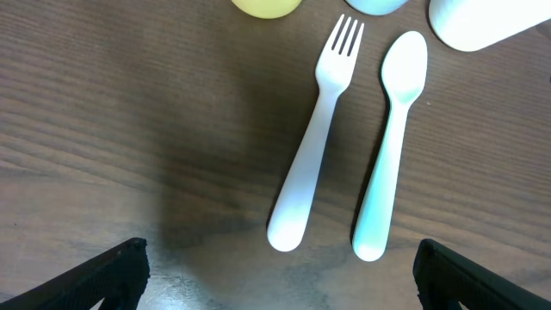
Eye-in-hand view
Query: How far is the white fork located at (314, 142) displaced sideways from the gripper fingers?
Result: Right: 1.0 inches
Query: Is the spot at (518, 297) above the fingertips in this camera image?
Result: No
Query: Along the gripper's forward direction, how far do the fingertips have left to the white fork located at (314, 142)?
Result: About 3.7 inches
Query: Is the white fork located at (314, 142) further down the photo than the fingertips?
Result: No
